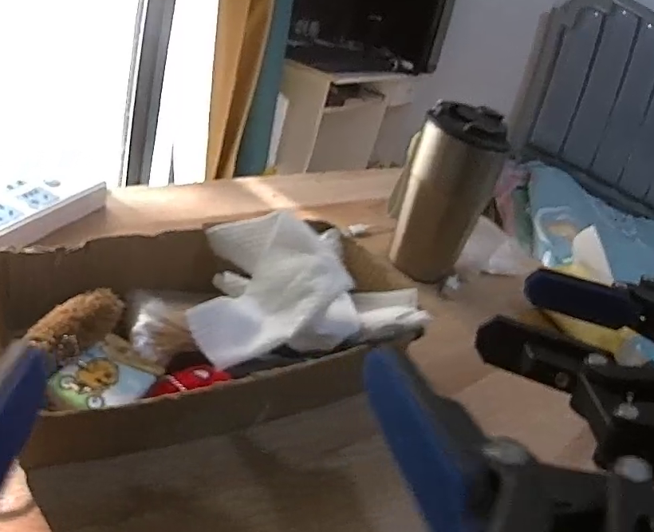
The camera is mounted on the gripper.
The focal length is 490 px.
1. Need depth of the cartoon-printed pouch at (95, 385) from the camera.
24.3 centimetres
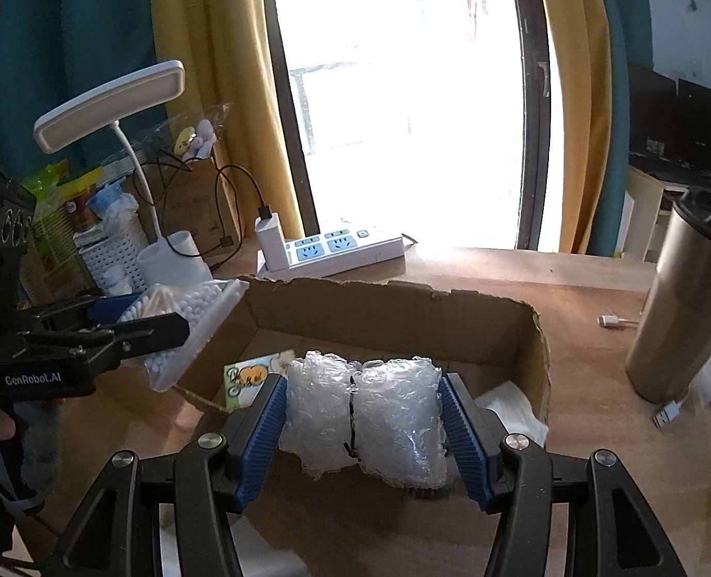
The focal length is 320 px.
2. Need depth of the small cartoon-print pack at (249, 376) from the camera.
23.8 centimetres
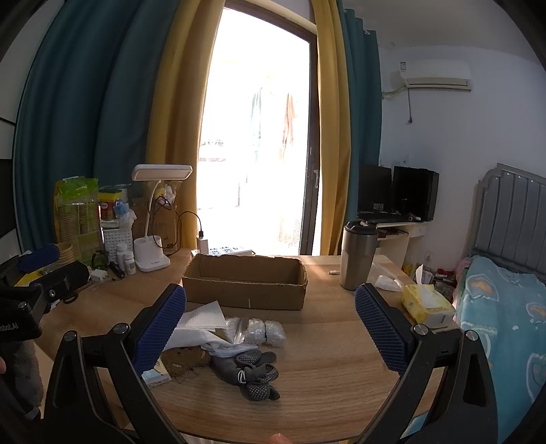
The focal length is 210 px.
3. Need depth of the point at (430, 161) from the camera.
153.9 centimetres
